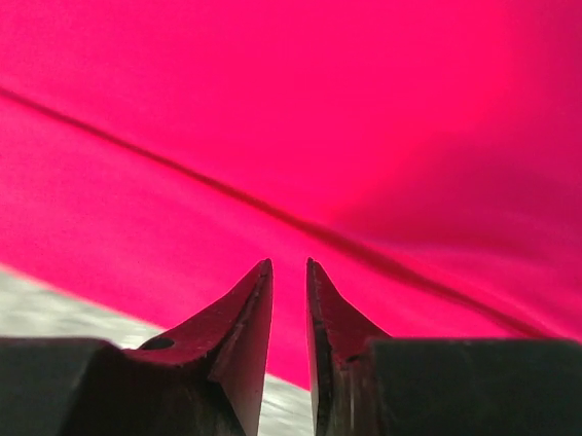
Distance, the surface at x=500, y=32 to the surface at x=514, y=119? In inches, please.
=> 1.2 in
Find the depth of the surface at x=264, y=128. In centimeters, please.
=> 16.2 cm
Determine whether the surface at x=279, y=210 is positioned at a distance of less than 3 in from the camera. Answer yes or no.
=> no
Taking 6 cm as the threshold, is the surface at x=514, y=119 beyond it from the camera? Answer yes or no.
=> yes
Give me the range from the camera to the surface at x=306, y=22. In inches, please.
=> 5.3 in
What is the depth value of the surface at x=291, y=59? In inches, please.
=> 5.6 in
